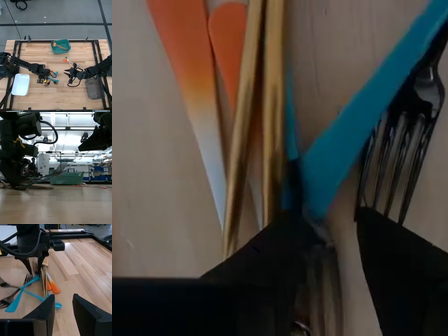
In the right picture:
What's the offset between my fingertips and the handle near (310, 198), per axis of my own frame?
Left 9mm; up 9mm; forward 1mm.

